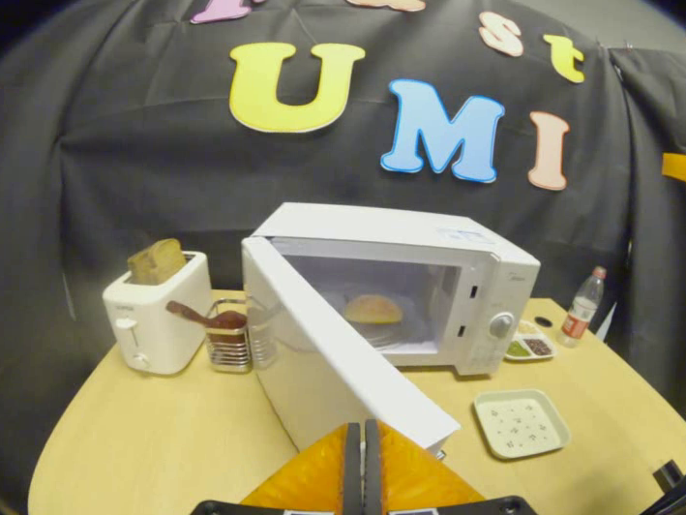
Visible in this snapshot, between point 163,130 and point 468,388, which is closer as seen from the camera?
point 468,388

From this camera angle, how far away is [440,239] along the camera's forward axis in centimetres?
47.0

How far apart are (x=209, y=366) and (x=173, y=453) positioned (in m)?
0.21

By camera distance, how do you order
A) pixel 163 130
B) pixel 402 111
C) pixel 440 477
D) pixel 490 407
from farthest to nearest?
pixel 402 111 → pixel 163 130 → pixel 490 407 → pixel 440 477

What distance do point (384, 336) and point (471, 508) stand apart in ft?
1.75

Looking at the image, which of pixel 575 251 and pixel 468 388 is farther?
pixel 575 251

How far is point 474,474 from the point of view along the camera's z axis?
29.2cm

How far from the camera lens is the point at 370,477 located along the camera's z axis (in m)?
0.08

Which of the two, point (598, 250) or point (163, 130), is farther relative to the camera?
point (598, 250)

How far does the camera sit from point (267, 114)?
0.68 m

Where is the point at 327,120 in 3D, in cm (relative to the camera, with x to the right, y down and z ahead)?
(-4.3, -39.7, 71.8)

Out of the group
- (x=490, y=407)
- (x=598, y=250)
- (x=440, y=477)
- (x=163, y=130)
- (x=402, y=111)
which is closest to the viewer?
(x=440, y=477)

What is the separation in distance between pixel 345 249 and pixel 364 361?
25.9cm

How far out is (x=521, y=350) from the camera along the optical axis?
22.51 inches

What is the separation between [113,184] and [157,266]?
42.4 cm

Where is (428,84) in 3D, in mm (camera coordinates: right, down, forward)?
(223, -554, 714)

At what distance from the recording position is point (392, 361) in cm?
53.4

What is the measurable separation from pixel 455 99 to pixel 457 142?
15.3cm

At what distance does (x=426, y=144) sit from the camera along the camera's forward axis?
78.3cm

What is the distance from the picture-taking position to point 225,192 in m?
0.73

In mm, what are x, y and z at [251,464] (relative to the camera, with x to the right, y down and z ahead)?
(-127, 299, 305)

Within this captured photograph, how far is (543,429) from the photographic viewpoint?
1.166 feet

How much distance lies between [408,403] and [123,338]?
1.567ft
